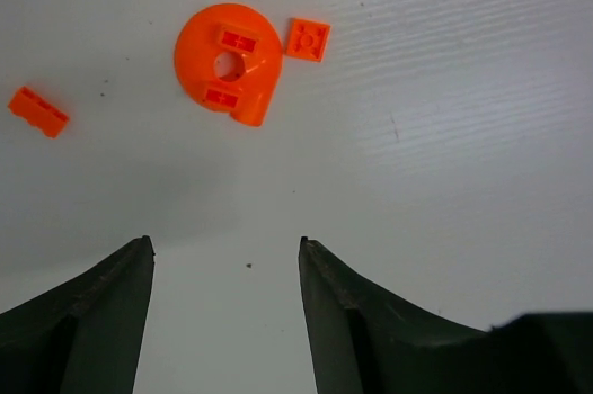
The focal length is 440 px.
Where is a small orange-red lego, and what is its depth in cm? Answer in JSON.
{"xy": [28, 106], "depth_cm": 19.3}
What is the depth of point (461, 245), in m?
0.252
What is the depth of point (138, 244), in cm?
13.9
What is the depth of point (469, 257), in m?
0.257
